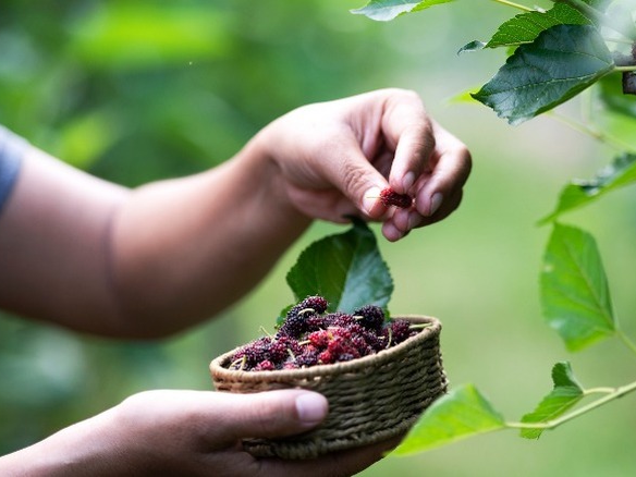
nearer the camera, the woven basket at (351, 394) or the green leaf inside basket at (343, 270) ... woven basket
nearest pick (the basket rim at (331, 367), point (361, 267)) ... basket rim at (331, 367)
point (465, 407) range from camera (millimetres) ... 661
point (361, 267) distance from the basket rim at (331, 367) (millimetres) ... 174
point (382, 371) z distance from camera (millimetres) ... 849
